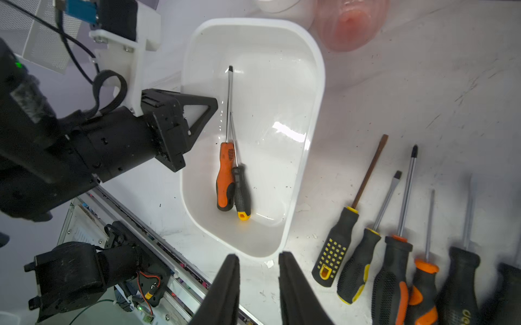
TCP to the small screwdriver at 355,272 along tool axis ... 7 centimetres
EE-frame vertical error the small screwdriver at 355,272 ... down by 11 centimetres
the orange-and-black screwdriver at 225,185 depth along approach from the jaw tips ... 17 centimetres
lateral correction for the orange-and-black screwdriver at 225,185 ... left
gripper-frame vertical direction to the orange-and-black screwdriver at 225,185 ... down
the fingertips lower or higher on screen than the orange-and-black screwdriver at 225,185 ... lower
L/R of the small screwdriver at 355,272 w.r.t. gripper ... right
